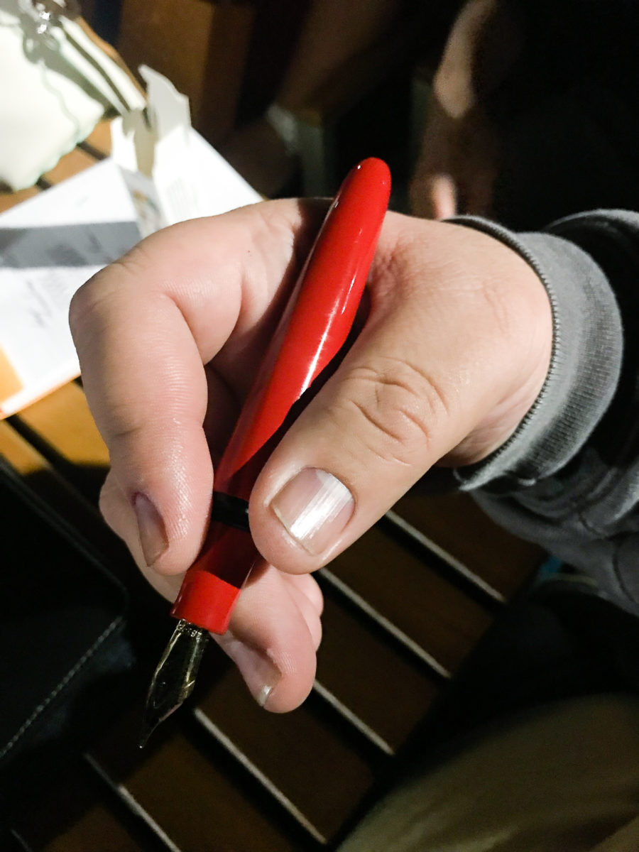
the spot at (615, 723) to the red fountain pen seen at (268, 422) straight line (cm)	14
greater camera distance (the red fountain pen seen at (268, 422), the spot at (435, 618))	spot at (435, 618)
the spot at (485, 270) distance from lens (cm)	18
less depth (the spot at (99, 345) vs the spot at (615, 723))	spot at (99, 345)
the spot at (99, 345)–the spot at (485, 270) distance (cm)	10
